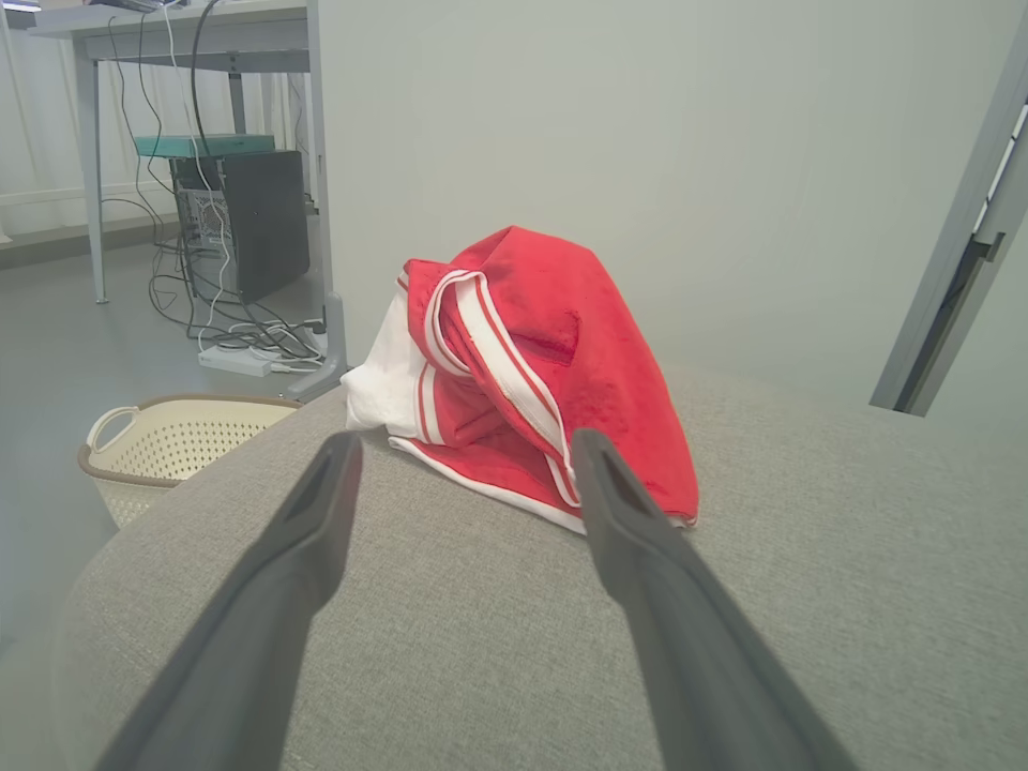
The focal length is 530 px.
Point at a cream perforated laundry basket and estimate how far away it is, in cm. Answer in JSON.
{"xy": [187, 426], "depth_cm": 91.5}
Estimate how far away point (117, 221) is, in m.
2.342
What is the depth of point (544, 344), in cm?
30.2
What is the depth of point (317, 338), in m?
1.587
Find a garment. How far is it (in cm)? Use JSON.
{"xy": [511, 362], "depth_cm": 29.6}
